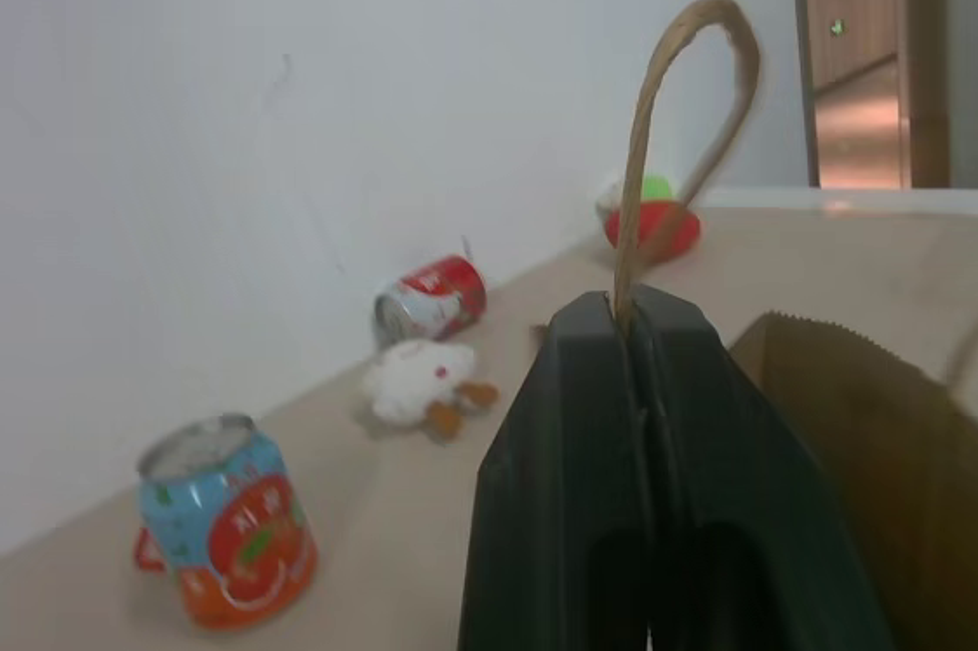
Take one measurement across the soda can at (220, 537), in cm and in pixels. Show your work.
True span ≈ 10.7 cm
Edge pixels: (179, 429), (253, 624)
Span in the image = sqrt((253 - 179)^2 + (624 - 429)^2) = 209 px
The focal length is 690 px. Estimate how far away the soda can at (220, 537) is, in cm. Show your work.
Depth = focal length * true span / span in the image = 690 * 10.7 / 209 = 35.3 cm
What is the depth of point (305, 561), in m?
0.361
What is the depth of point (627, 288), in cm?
9.1
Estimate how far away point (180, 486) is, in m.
0.328
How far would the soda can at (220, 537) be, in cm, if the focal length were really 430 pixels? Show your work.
Depth = focal length * true span / span in the image = 430 * 10.7 / 209 = 22.0 cm
